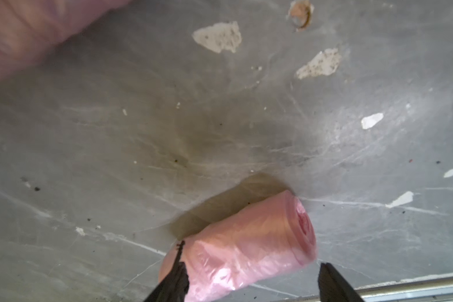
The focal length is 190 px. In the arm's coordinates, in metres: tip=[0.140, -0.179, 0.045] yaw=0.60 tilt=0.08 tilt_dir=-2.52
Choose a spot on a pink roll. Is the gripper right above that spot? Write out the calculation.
Pink roll: pixel (228, 268)
Going straight down, the gripper lands at: (251, 256)
Error right in the picture ≈ -0.014 m
Error up in the picture ≈ -0.011 m
Picture right, in the arm's axes = (cos(yaw), sin(yaw)) = (cos(0.60), sin(0.60)) = (0.825, 0.565)
Picture up, in the arm's axes = (-sin(yaw), cos(yaw)) = (-0.565, 0.825)
Move = error right × picture right + error up × picture up = -0.014 × (0.825, 0.565) + (-0.011) × (-0.565, 0.825) = (-0.005, -0.017) m
Goal = tip + move = (0.140, -0.179) + (-0.005, -0.017) = (0.135, -0.196) m
Length of the move = √((-0.005)² + (-0.017)²) = 0.018 m
Lined up (within 0.02 m)? 0.018 < 0.02, so yes
